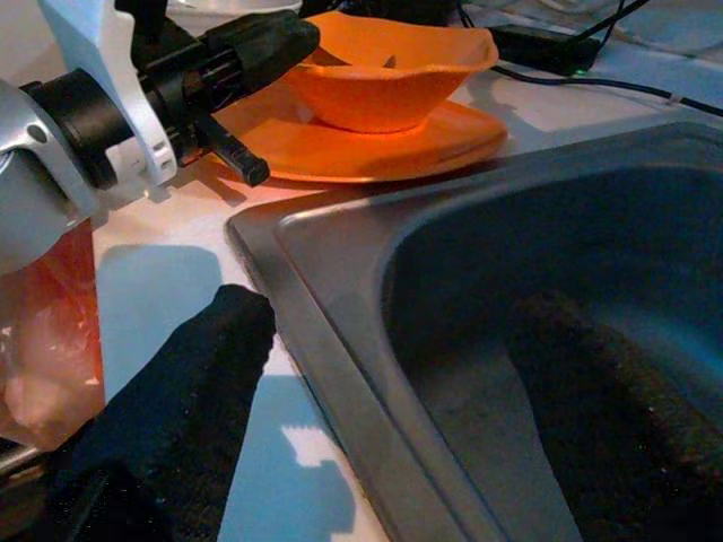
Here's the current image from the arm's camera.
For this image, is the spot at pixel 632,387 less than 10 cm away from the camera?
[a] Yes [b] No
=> [a]
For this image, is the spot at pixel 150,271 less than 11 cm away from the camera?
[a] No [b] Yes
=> [a]
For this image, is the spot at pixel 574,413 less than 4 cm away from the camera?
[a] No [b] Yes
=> [a]
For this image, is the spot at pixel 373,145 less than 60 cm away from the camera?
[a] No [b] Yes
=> [b]
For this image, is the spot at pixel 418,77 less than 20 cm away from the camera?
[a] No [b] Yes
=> [a]
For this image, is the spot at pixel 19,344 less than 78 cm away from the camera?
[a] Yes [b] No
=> [a]
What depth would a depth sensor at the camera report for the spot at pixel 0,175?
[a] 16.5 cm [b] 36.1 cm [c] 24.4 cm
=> [a]
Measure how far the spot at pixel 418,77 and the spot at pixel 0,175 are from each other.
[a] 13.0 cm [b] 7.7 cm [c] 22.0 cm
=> [c]
